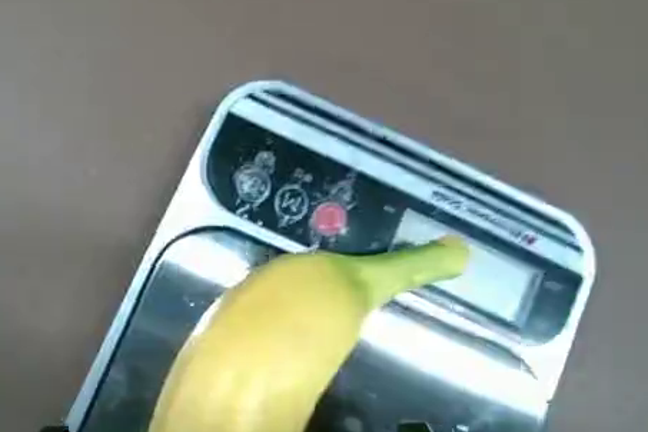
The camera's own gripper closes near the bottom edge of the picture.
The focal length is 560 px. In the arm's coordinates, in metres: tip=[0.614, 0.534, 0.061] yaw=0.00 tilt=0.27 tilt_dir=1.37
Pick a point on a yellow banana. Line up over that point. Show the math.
Yellow banana: pixel (256, 391)
Going straight down, the gripper lands at: (240, 428)
Gap right in the picture ~ 0.004 m
Gap up in the picture ~ 0.013 m
Picture right, in the arm's axes = (cos(yaw), sin(yaw)) = (cos(0.00), sin(0.00)) = (1.000, 0.000)
Picture up, in the arm's axes = (-sin(yaw), cos(yaw)) = (0.000, 1.000)
Move = gap right * picture right + gap up * picture up = 0.004 * (1.000, 0.000) + 0.013 * (0.000, 1.000) = (0.004, 0.013) m
New position = tip + move = (0.614, 0.534) + (0.004, 0.013) = (0.618, 0.547) m
Length of the move = sqrt(0.004**2 + 0.013**2) = 0.014 m
Already lined up (within 0.02 m)? 0.014 < 0.02, so yes
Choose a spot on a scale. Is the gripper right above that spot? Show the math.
Scale: pixel (412, 232)
Going straight down, the gripper lands at: (240, 428)
Gap right in the picture ~ 0.061 m
Gap up in the picture ~ 0.061 m
Picture right, in the arm's axes = (cos(yaw), sin(yaw)) = (cos(0.00), sin(0.00)) = (1.000, 0.000)
Picture up, in the arm's axes = (-sin(yaw), cos(yaw)) = (0.000, 1.000)
Move = gap right * picture right + gap up * picture up = 0.061 * (1.000, 0.000) + 0.061 * (0.000, 1.000) = (0.061, 0.061) m
New position = tip + move = (0.614, 0.534) + (0.061, 0.061) = (0.675, 0.595) m
Length of the move = sqrt(0.061**2 + 0.061**2) = 0.086 m
Lined up (within 0.02 m)? 0.086 >= 0.02, so no
